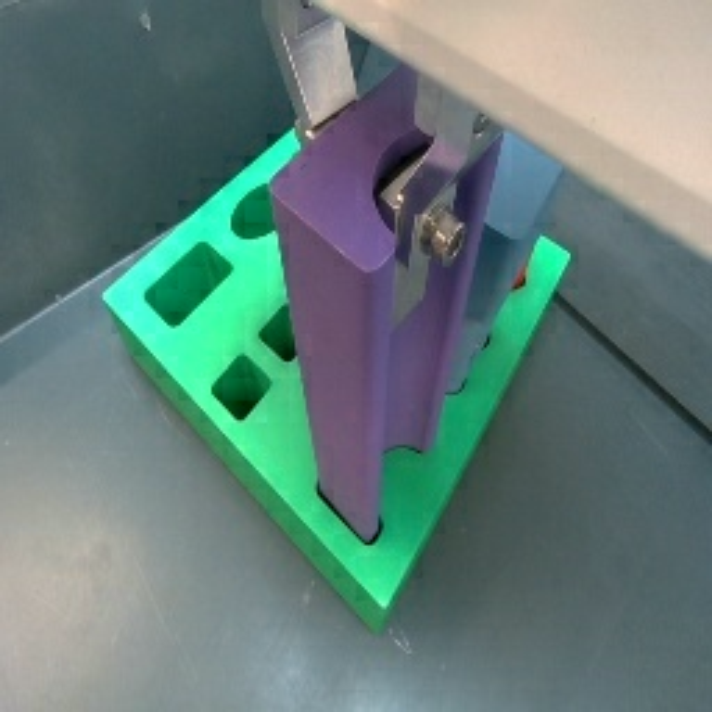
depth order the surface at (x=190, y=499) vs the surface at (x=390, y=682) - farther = The surface at (x=190, y=499).
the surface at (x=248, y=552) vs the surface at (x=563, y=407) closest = The surface at (x=248, y=552).
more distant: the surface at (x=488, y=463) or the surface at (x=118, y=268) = The surface at (x=118, y=268).
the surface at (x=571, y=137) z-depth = 0.063m.
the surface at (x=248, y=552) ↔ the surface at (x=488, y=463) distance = 0.160m.
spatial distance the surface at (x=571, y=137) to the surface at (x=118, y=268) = 0.373m.
